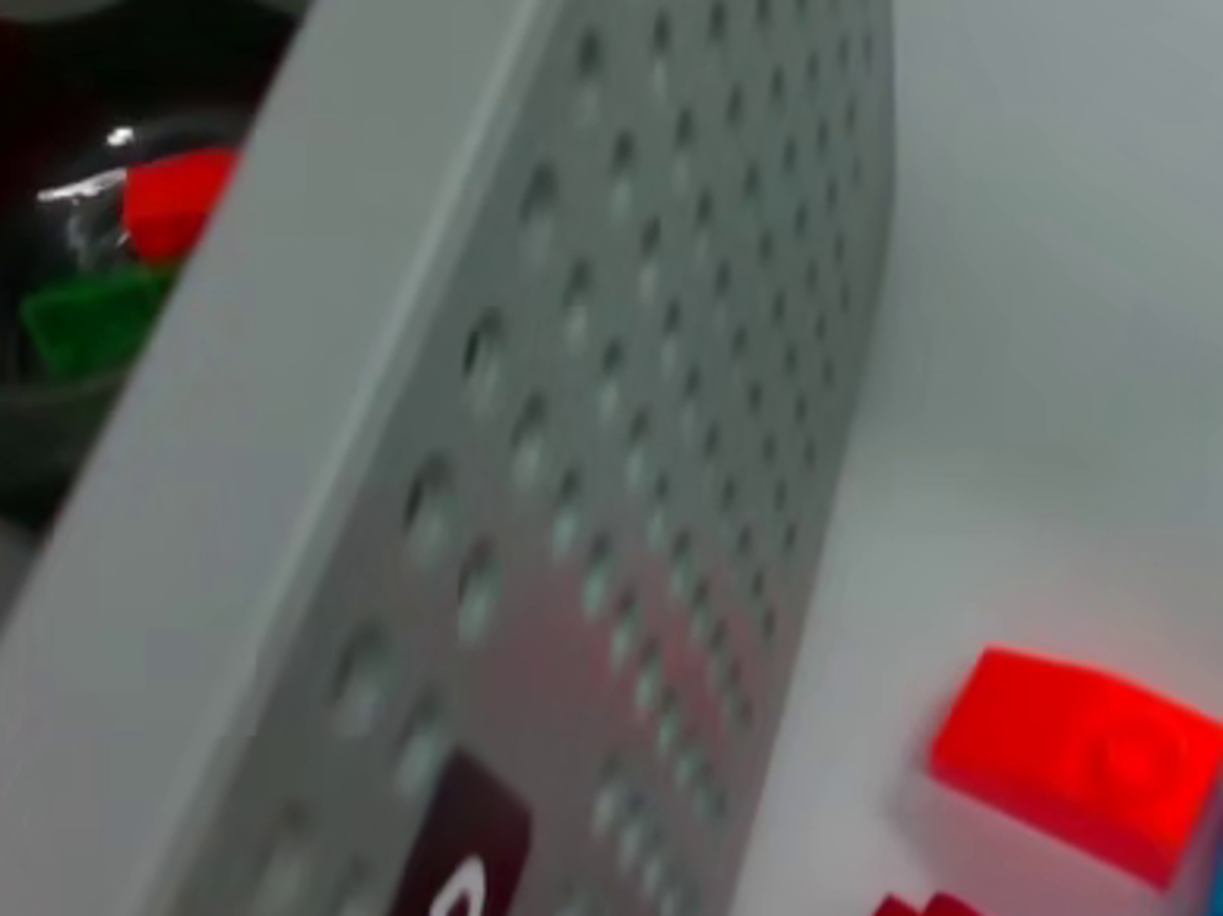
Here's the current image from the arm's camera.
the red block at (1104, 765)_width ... 2.0 cm
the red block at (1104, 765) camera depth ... 21.6 cm
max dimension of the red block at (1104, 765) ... 3.2 cm
